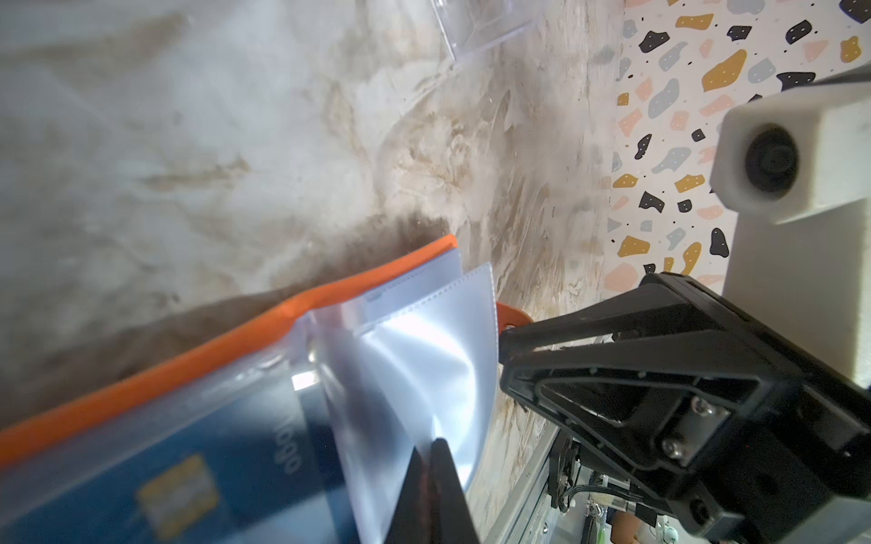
left-right and up-down from the gripper axis to the blue VIP credit card: Left by 4cm; up by 3cm.
